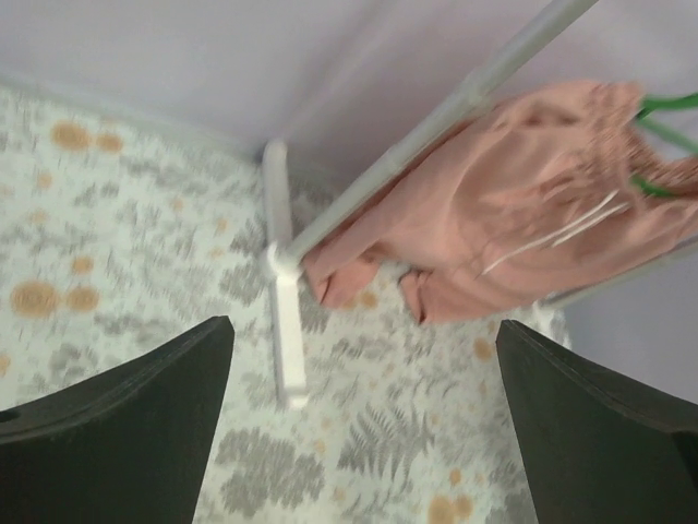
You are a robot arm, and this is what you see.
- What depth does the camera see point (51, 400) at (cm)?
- 8.7 cm
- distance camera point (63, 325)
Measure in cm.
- 47.8 cm
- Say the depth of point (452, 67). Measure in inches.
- 22.6 in
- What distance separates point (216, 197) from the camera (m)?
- 0.628 m
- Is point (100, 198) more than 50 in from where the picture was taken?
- no
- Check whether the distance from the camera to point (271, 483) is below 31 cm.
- no
